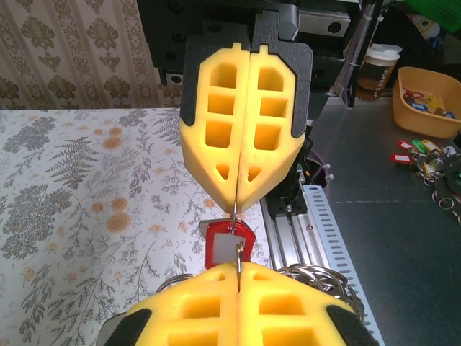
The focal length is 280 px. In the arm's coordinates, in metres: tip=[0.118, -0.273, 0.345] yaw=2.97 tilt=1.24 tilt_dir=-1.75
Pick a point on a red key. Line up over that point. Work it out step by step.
Red key: at (225, 245)
Spot straight below the gripper: below the picture
Error right in the picture: about -0.005 m
Error up in the picture: about 0.017 m
Picture right, in the arm's axes = (cos(yaw), sin(yaw)) = (cos(2.97), sin(2.97)) = (-0.985, 0.171)
Picture up, in the arm's axes = (-sin(yaw), cos(yaw)) = (-0.171, -0.985)
Move = error right * picture right + error up * picture up = -0.005 * (-0.985, 0.171) + 0.017 * (-0.171, -0.985) = (0.002, -0.018) m
Goal = tip + move = (0.118, -0.273) + (0.002, -0.018) = (0.120, -0.291) m
Distance to move = sqrt(0.002^2 + (-0.018)^2) = 0.018 m
Lined up before the move (within 0.02 m)? 0.018 < 0.02, so yes
